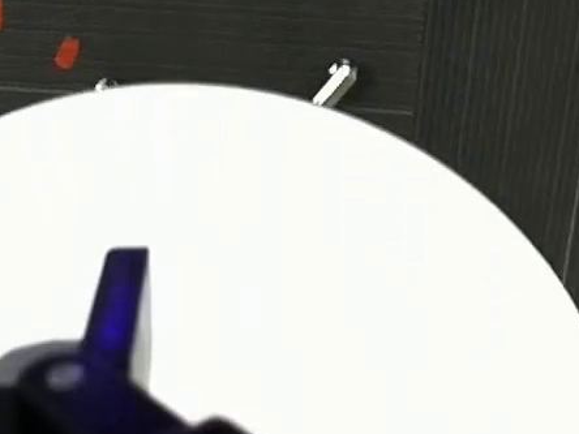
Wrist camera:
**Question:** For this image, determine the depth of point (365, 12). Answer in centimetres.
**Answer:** 133

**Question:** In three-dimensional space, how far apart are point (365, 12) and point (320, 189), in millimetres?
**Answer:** 752

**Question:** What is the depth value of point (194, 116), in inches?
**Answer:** 24

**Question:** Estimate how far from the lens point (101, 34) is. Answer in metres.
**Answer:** 1.32

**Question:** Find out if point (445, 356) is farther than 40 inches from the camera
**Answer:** No.

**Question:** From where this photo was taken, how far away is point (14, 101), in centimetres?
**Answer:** 135

